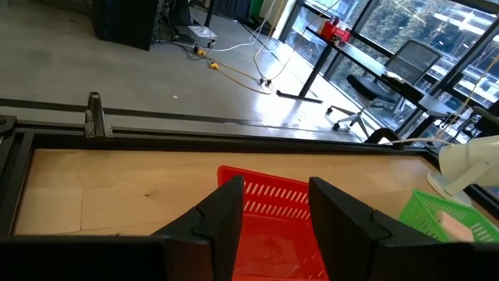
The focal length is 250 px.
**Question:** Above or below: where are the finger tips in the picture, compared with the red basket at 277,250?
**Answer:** above

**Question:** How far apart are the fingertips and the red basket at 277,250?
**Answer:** 19 centimeters

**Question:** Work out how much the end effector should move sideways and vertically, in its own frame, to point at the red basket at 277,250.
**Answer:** 2 centimeters to the right, 15 centimeters down

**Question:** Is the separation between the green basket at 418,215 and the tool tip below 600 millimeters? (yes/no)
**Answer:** yes

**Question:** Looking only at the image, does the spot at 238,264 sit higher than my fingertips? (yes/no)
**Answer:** no

